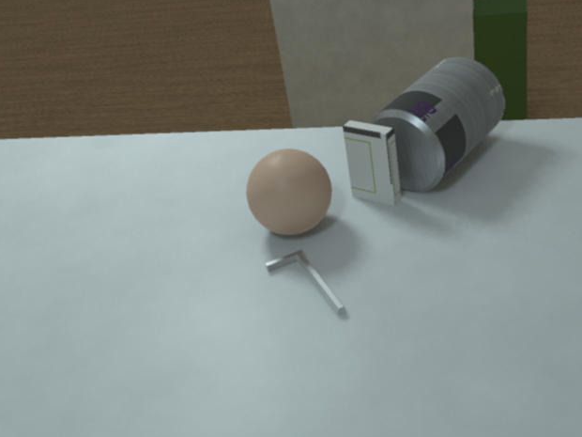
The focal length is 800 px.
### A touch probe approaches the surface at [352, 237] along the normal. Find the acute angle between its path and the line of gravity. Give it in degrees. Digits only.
0

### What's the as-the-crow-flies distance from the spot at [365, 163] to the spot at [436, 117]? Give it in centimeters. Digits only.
6.5

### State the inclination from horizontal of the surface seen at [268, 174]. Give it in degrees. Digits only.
35

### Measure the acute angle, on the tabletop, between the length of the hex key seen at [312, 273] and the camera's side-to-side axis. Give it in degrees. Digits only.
67

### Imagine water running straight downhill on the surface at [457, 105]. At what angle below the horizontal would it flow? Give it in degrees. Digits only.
46

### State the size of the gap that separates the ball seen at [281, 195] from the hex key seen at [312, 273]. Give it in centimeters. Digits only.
1.5

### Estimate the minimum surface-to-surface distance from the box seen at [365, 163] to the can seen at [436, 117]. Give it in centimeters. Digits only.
1.0

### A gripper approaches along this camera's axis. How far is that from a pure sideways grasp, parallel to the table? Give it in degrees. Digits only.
34

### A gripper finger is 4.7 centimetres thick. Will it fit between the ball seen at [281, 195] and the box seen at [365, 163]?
No.

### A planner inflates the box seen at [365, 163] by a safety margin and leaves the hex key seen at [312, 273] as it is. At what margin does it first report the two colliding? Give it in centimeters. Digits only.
8.3

